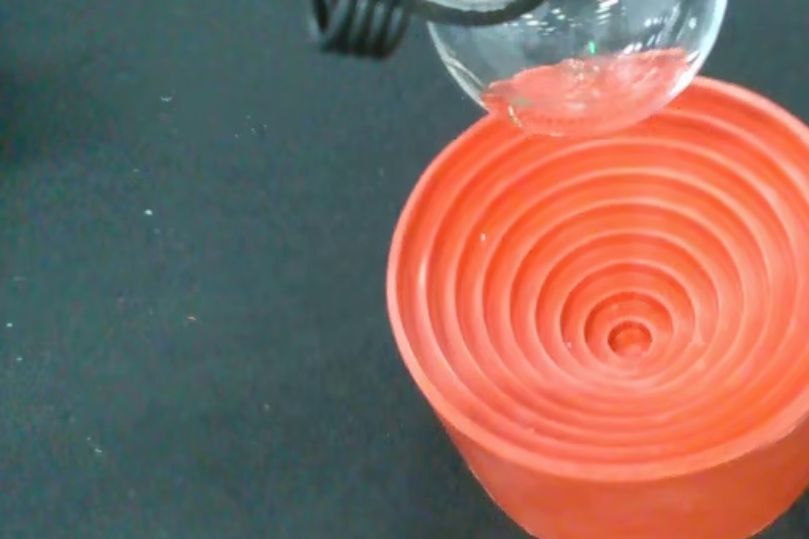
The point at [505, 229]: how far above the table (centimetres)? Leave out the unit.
3.8
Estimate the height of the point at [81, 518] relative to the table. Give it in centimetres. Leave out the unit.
0.0
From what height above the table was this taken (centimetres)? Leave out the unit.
21.1
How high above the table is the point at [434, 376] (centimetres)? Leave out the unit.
4.7
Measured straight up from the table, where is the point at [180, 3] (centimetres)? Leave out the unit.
0.0
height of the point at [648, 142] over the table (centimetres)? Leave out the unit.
4.2
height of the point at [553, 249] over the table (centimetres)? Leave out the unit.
3.0
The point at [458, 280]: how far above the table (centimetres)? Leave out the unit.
4.1
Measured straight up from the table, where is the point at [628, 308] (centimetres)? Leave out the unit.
1.8
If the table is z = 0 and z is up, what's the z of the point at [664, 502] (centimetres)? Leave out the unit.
3.8
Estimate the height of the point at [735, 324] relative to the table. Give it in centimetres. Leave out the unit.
3.0
